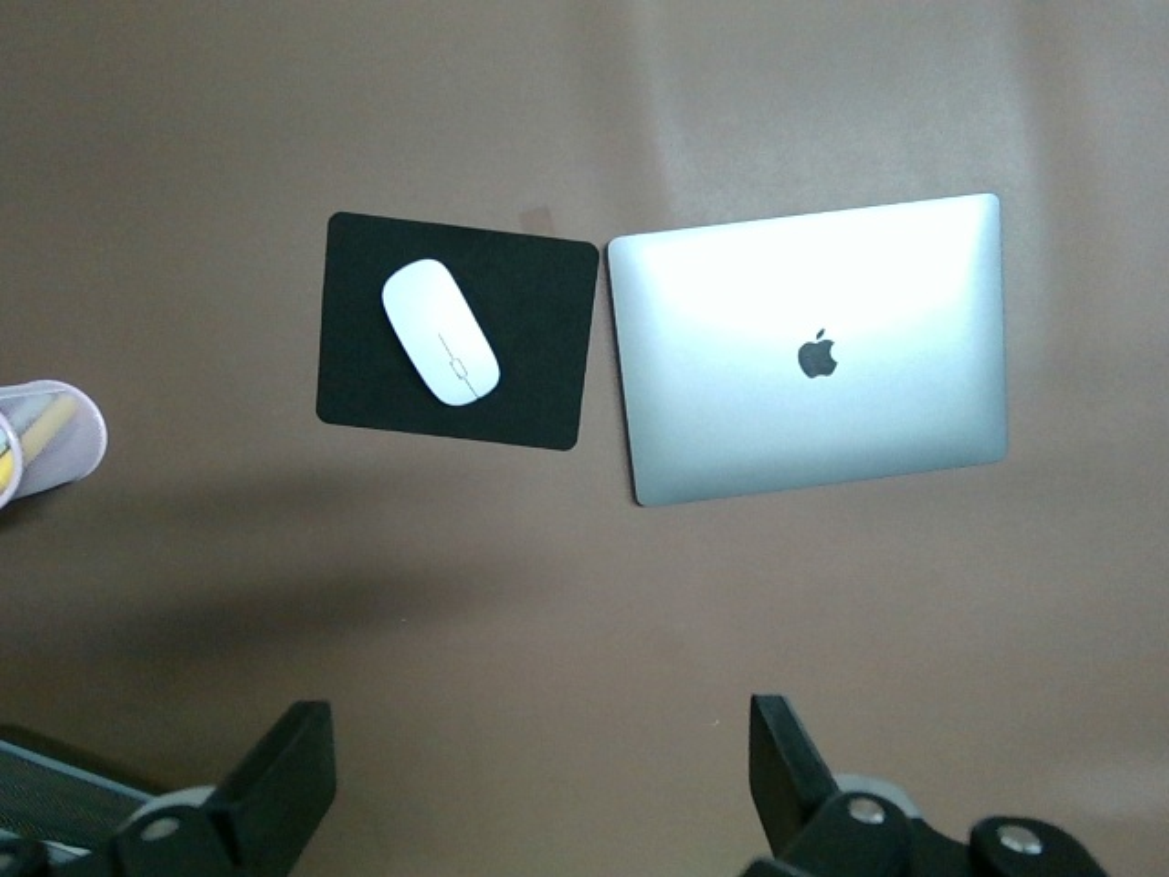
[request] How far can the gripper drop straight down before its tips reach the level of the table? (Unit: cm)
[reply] 40.2
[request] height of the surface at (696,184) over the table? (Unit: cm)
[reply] 0.0
